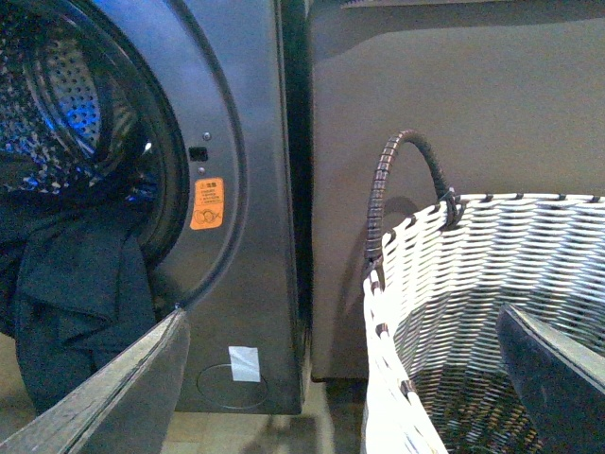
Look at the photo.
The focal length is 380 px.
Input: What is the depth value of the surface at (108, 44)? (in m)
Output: 0.340 m.
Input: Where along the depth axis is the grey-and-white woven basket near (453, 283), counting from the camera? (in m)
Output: 0.420 m.
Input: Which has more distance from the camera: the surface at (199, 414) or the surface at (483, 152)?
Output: The surface at (199, 414).
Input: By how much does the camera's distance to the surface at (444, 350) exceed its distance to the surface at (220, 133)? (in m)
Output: 0.114 m.
